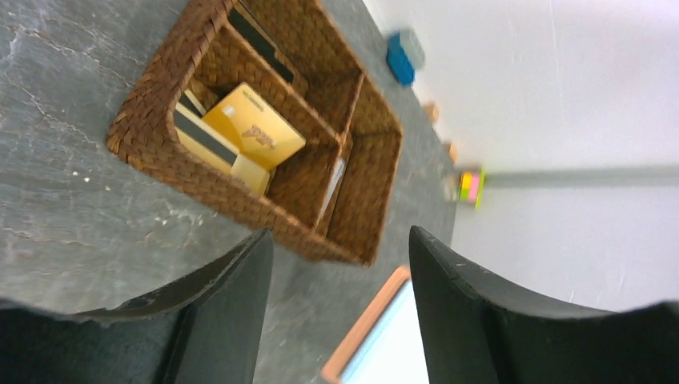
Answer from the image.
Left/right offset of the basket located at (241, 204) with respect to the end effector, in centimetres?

Left by 7.9 cm

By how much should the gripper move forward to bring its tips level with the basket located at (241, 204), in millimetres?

86 mm

